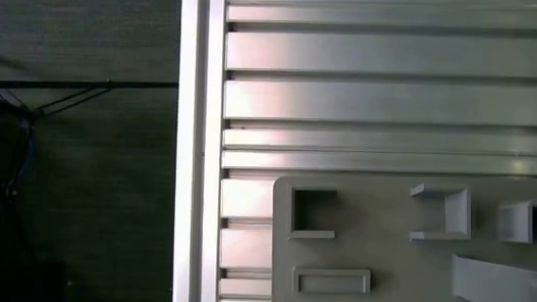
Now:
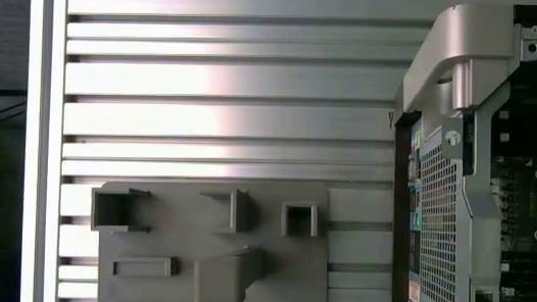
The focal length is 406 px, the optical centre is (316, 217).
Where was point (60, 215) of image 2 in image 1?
[220, 217]
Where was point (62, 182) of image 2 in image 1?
[222, 176]
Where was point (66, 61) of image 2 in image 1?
[227, 31]
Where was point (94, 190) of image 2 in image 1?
[289, 186]
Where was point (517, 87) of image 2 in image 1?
out of view
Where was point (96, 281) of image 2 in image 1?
[267, 298]
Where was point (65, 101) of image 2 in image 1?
[226, 79]
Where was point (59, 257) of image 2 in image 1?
[219, 268]
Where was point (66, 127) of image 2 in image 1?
[228, 110]
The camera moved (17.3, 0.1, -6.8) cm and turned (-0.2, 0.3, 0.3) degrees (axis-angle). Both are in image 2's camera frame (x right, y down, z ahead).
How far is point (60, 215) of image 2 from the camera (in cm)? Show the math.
In image 1: (220, 217)
Lens distortion: small
Corrected for the turn = (220, 217) rotated by (0.2, -0.3, -0.3) degrees = (218, 216)
Shift in x = 218 - 60 = 158 px
Pixels from centre = 218 - 316 = -98 px
Depth = (focal length * move right - pixels from centre * move ahead) / shift = (406 * 17.3 - (-98) * (-6.8)) / 158 = (7023.8 - 666.4) / 158 = 6357.4 / 158 = 40.2 cm
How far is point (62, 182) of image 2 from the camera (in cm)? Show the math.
In image 1: (222, 176)
Lens distortion: small
Corrected for the turn = (222, 176) rotated by (0.2, -0.3, -0.3) degrees = (220, 175)
Shift in x = 220 - 62 = 158 px
Pixels from centre = 220 - 316 = -96 px
Depth = (focal length * move right - pixels from centre * move ahead) / shift = (406 * 17.3 - (-96) * (-6.8)) / 158 = (7023.8 - 652.8) / 158 = 6371 / 158 = 40.3 cm
